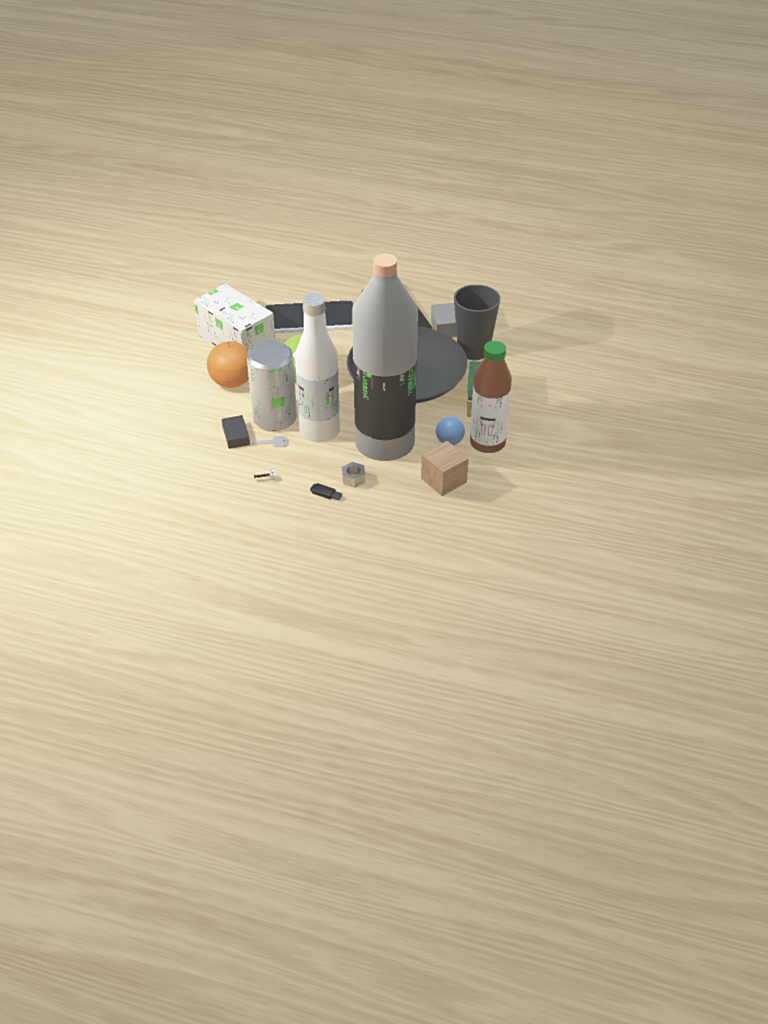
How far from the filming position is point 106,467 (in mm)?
1778

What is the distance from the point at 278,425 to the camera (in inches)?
71.82

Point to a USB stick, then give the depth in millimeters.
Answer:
[325,491], 1732 millimeters

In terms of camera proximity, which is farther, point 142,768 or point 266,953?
point 142,768

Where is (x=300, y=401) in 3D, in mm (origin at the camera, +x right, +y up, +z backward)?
(-120, 159, -1780)

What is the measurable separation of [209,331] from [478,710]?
2.680 feet

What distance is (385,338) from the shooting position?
1635 millimetres

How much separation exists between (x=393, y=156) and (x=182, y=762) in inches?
55.92

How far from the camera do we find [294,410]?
1831mm

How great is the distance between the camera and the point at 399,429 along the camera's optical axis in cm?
175.3

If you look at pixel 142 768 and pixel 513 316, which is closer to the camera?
pixel 142 768

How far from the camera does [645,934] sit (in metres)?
1.274

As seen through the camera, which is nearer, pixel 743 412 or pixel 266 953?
pixel 266 953

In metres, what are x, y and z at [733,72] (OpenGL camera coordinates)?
(0.756, 0.951, -2.679)

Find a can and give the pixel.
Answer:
(272, 385)

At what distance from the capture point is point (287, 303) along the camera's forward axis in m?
2.053

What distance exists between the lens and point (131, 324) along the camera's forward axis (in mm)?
2024

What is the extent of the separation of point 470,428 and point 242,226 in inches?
27.44

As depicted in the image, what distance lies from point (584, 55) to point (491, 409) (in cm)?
135.1
